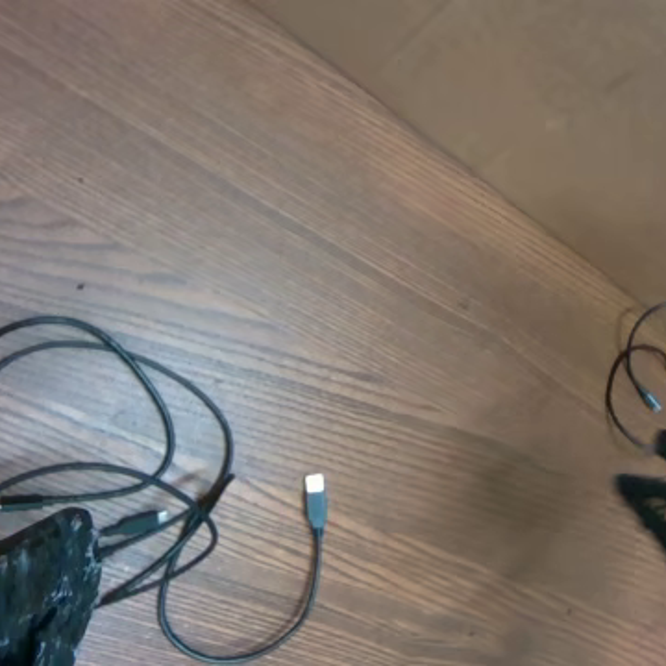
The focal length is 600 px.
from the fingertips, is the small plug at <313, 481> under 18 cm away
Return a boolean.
false

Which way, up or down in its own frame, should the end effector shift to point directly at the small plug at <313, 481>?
down

